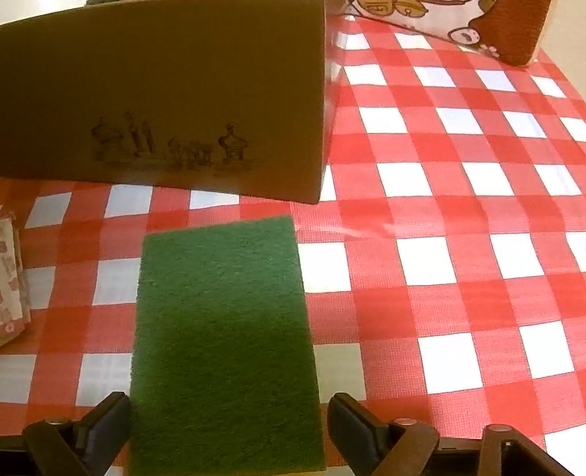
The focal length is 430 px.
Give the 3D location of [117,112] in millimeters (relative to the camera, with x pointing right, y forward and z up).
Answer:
(-85, 198, 65)

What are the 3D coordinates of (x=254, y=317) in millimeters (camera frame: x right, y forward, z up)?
(-13, 143, -27)

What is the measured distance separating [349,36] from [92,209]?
0.256m

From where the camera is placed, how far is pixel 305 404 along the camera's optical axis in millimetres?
124

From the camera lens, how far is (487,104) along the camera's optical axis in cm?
29.2

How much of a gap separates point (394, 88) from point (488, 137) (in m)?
0.076

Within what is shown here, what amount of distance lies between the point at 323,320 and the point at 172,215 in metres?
0.101

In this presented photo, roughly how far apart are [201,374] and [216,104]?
0.388 ft

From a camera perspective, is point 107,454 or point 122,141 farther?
point 122,141

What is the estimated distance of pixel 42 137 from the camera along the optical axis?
21.8 cm

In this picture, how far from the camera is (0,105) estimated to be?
0.650 feet

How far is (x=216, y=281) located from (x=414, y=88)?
22.9 centimetres

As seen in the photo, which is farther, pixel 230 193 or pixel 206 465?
pixel 230 193

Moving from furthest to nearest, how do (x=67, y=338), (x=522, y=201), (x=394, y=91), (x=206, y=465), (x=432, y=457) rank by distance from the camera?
(x=394, y=91) → (x=522, y=201) → (x=67, y=338) → (x=206, y=465) → (x=432, y=457)

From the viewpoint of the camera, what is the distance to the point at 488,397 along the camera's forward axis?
0.559 ft

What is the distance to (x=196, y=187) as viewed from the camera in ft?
0.784

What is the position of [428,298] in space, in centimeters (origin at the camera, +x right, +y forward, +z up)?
(6.6, 20.2, -2.7)

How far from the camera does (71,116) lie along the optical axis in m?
0.203

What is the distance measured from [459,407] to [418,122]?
0.183 meters

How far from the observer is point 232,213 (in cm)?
23.1

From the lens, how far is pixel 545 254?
0.215m

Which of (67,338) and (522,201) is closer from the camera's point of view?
(67,338)

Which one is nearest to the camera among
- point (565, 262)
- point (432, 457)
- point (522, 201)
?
point (432, 457)
